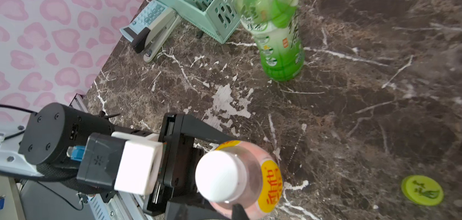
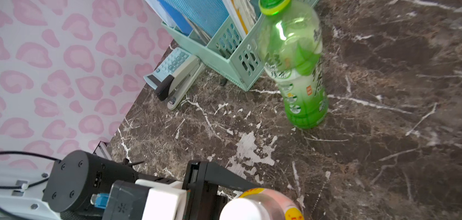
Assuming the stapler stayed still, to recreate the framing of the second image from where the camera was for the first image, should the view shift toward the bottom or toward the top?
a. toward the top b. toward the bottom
a
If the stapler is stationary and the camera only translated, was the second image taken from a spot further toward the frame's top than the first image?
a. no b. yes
b
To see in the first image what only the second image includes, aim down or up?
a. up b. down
a
